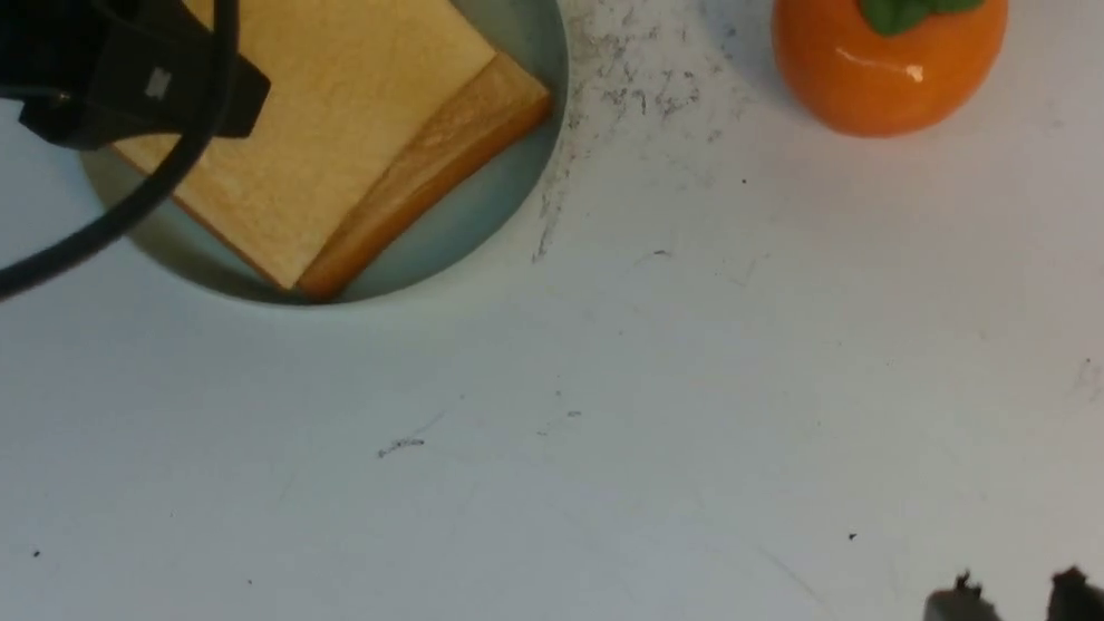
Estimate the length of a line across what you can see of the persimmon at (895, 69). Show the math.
True span ≈ 7.3 cm
Opposite edges: (780, 69), (990, 69)
Apparent span = 990 - 780 = 210 px
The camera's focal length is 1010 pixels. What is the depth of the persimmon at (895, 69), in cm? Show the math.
Distance = focal length · true span / apparent span = 1010 · 7.3 / 210 = 35.1 cm
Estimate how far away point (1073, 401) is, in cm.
37.1
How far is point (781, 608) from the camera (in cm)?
35.2
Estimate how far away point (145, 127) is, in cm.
27.5
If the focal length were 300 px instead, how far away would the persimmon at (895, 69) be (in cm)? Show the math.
Distance = focal length · true span / apparent span = 300 · 7.3 / 210 = 10.4 cm
